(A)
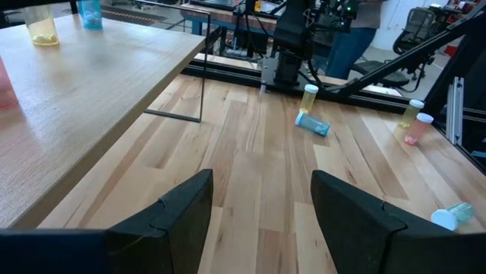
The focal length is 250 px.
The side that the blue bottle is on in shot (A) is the left.
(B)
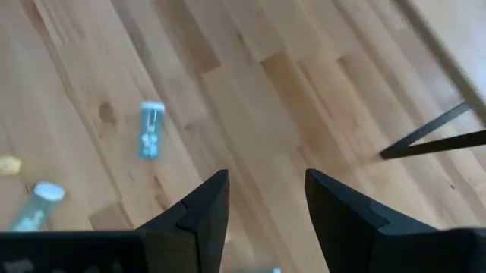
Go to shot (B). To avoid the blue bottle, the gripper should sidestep right.
